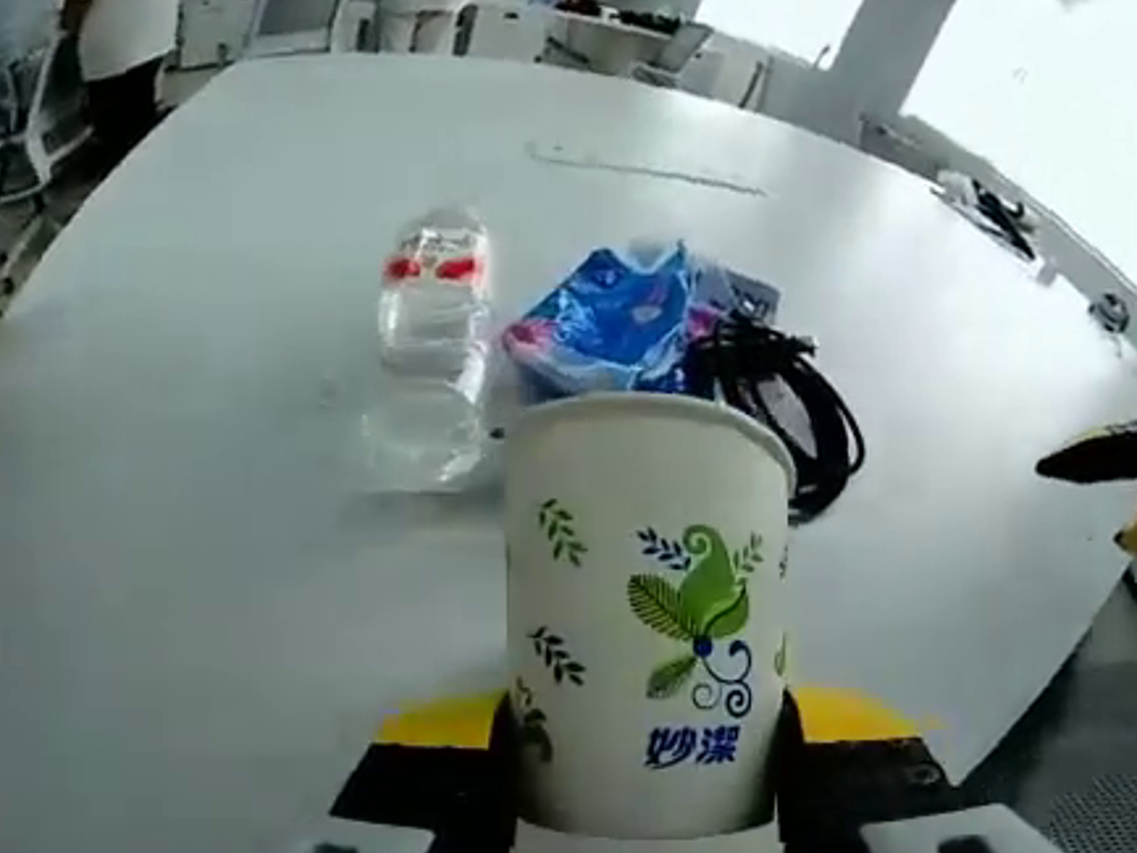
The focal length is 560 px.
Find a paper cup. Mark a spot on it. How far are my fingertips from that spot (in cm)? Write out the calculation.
Where the fingertips would meet: pixel (637, 665), depth ≈ 12.4 cm
Paper cup: pixel (644, 497), depth ≈ 9.5 cm
Forward = object depth - fingertip depth = 9.5 - 12.4 = -2.9 cm
Right of the fingertips ≈ 0.2 cm
Down from the fingertips ≈ -4.3 cm
Total distance = sqrt(forward^2 + right^2 + down^2) = sqrt((-2.9)^2 + 0.2^2 + (-4.3)^2) = 5.2 cm
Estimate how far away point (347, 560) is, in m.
0.173
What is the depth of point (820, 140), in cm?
112.4
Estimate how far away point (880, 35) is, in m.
2.264
